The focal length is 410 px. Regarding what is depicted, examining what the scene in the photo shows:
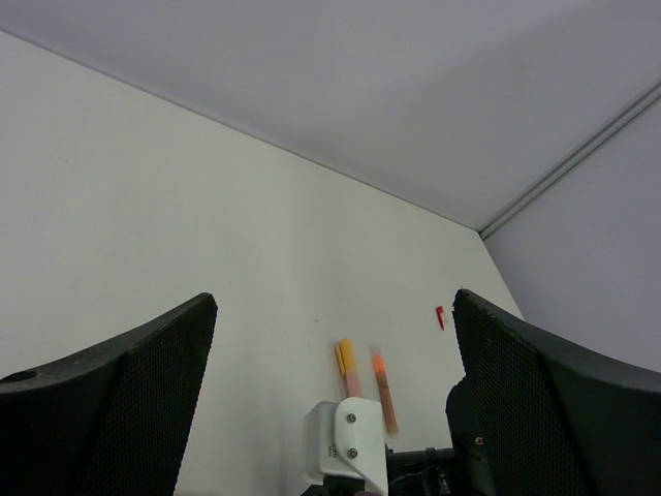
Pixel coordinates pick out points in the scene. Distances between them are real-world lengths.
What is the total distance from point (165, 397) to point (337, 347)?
1.319 ft

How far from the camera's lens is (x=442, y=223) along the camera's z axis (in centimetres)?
94.9

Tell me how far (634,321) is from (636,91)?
473 millimetres

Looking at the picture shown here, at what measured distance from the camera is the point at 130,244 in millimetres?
432

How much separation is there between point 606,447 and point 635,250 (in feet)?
3.012

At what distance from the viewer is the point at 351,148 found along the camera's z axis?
80.6 cm

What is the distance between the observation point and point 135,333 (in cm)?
10.5

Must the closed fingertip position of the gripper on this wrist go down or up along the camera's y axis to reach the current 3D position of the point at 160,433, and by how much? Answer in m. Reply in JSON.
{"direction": "down", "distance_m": 0.029}

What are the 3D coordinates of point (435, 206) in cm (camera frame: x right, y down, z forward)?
(24.0, -10.6, 98.4)

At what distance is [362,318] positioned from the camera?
0.572 metres

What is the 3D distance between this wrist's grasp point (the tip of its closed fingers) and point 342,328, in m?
0.398

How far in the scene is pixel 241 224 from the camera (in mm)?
550

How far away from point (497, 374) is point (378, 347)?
0.458 metres

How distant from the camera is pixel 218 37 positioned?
0.602 m

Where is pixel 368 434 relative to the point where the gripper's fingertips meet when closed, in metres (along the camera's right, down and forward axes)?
(0.020, 0.091, 0.090)

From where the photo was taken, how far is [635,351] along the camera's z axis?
0.756m

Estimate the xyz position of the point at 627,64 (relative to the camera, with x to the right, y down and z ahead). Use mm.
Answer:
(562, -358, 774)

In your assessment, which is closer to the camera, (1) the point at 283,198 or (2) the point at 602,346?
(1) the point at 283,198

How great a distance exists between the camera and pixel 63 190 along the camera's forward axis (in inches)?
16.73

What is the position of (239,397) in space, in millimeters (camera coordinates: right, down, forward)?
(-95, 144, 395)

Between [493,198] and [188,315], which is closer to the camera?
[188,315]

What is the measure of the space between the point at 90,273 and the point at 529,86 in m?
0.796

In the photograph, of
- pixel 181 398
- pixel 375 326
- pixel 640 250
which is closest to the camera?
pixel 181 398

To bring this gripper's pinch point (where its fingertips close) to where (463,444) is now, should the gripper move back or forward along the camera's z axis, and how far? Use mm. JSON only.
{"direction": "forward", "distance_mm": 79}

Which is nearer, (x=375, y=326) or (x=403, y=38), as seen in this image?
(x=375, y=326)

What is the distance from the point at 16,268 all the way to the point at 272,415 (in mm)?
268

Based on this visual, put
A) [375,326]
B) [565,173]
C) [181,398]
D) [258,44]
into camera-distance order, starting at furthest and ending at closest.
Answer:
[565,173]
[258,44]
[375,326]
[181,398]
